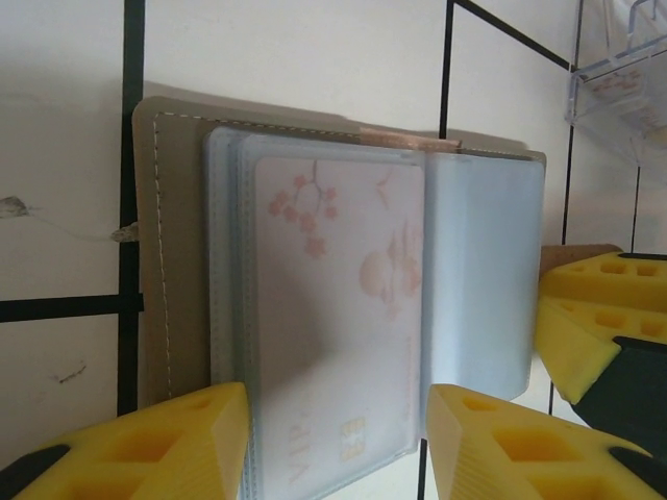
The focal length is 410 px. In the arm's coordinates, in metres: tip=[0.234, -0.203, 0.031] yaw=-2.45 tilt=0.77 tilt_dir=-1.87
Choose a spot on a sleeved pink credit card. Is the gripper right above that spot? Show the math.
Sleeved pink credit card: pixel (339, 313)
Spot straight below the gripper: (307, 386)
Error right in the image ≈ 0.009 m
Error up in the image ≈ 0.017 m
Image right, in the arm's axes = (cos(yaw), sin(yaw)) = (cos(-2.45), sin(-2.45)) = (-0.770, -0.638)
Image up, in the arm's axes = (-sin(yaw), cos(yaw)) = (0.638, -0.770)
Move = error right * image right + error up * image up = 0.009 * (-0.770, -0.638) + 0.017 * (0.638, -0.770) = (0.004, -0.019) m
Goal = tip + move = (0.234, -0.203) + (0.004, -0.019) = (0.238, -0.222) m
Distance to move = sqrt(0.004^2 + (-0.019)^2) = 0.019 m
Lined up (within 0.02 m)? 0.019 < 0.02, so yes
